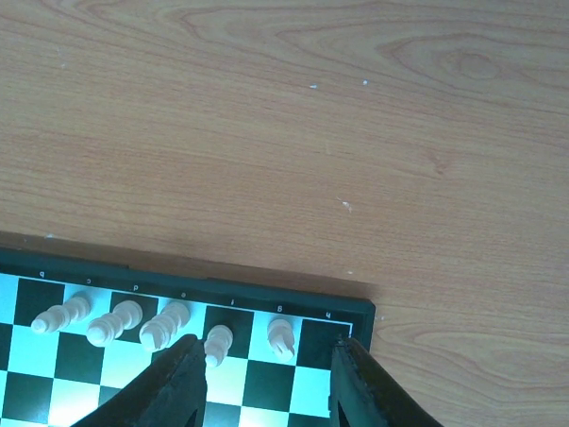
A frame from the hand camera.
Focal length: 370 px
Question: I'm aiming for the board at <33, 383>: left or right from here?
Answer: Pretty sure it's left.

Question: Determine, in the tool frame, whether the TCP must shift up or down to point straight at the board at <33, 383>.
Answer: You'd move down.

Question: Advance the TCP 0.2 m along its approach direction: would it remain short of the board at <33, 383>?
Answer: Nope.

